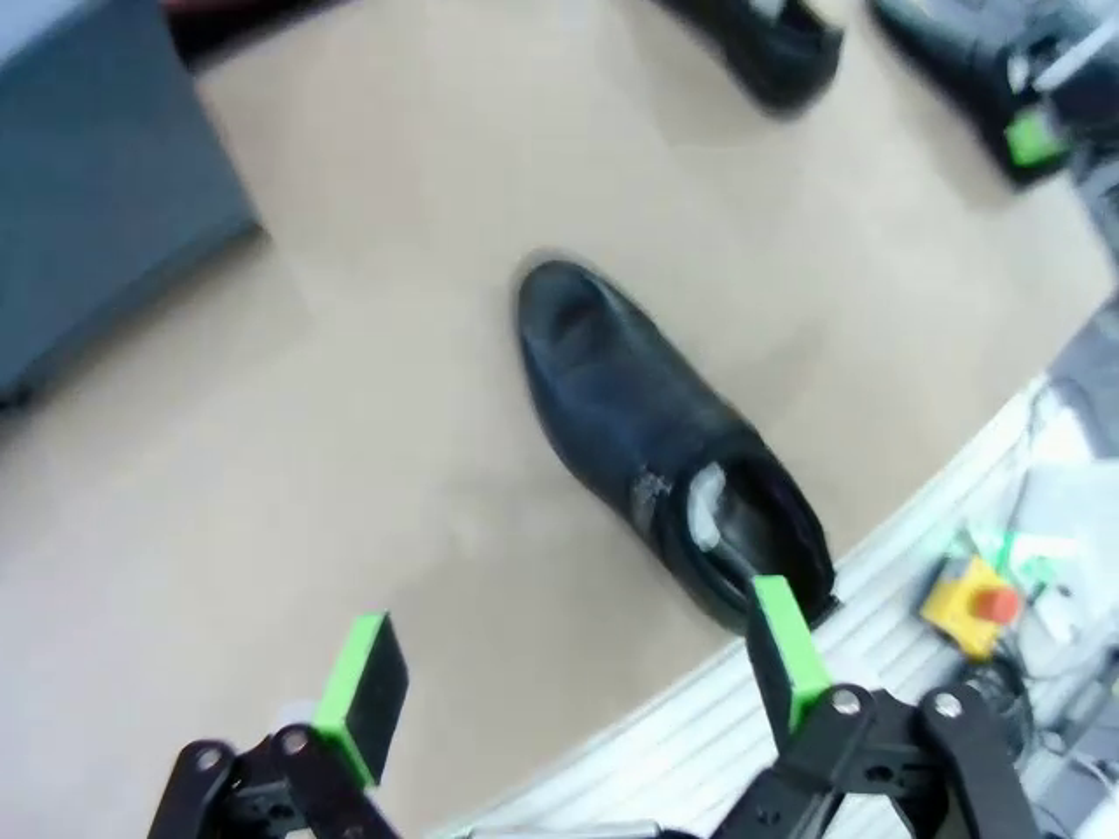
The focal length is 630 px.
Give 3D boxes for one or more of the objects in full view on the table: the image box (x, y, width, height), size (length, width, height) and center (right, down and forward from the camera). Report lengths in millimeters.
black leather shoe: [516, 260, 318, 373]; [247, 83, 87]; [53, 15, 357] mm

